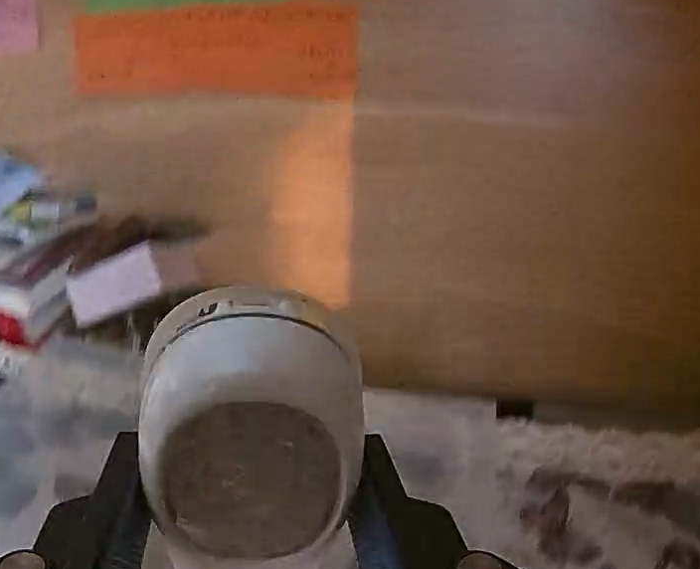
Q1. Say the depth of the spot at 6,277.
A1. ~14 inches

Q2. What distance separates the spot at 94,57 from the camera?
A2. ~15 inches

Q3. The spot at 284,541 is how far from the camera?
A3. ~4 inches

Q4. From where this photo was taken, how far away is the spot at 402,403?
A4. ~16 inches

